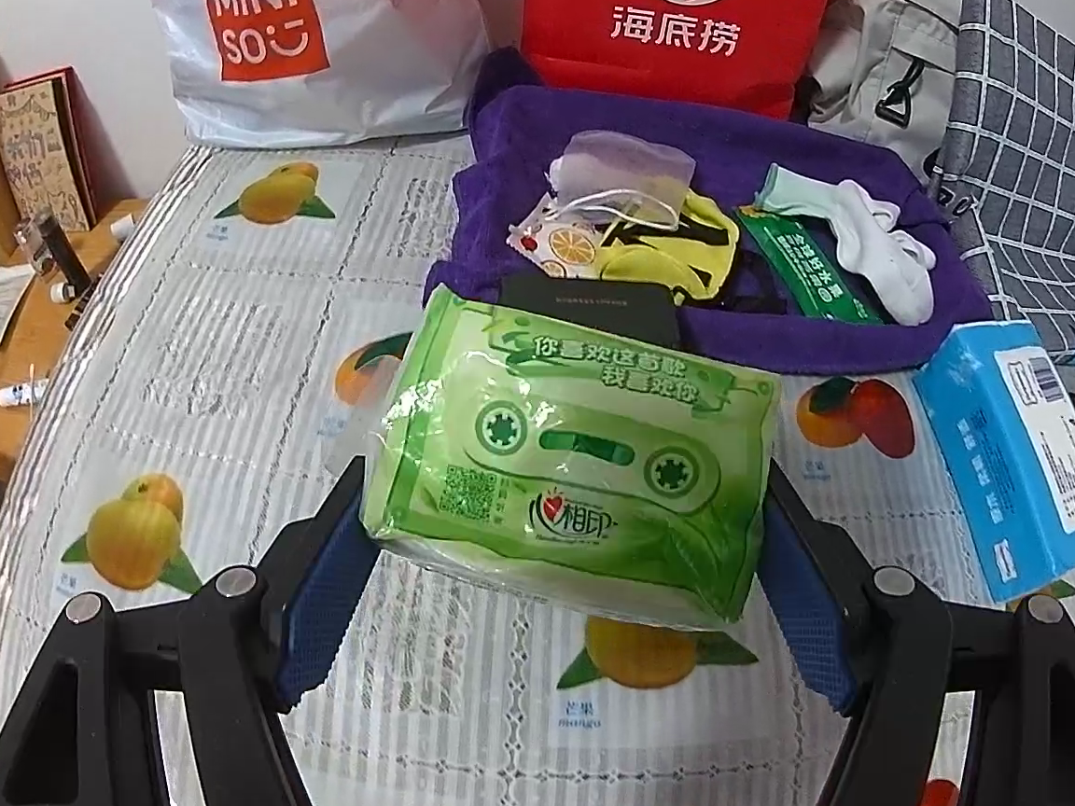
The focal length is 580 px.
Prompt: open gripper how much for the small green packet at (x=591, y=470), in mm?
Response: 50

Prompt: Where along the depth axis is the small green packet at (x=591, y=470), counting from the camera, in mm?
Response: 98

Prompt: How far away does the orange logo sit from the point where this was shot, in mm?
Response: 269

